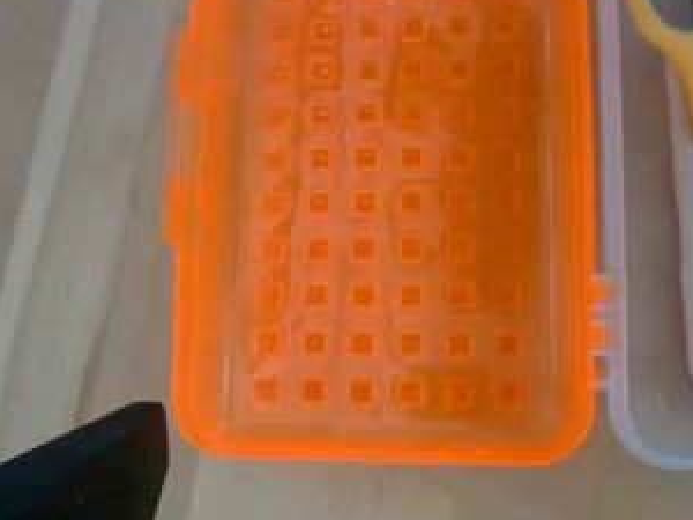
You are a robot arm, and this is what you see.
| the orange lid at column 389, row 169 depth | 28 centimetres. |
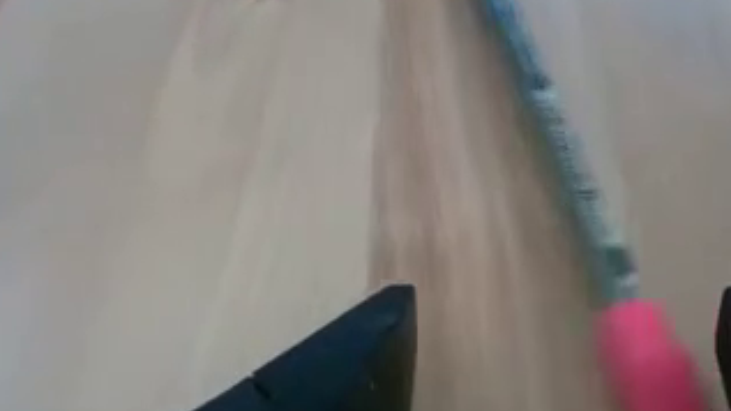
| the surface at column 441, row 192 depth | 14 centimetres. |
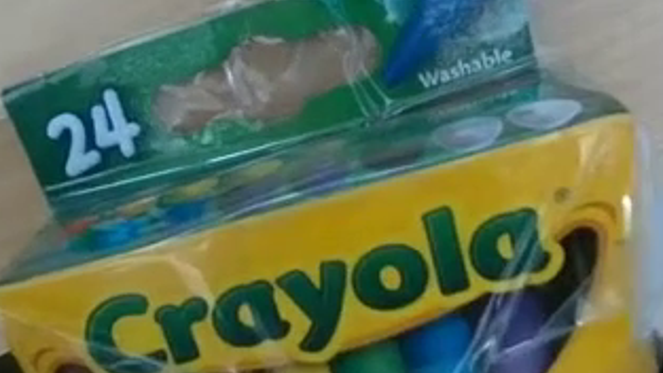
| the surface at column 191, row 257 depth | 7 centimetres. |
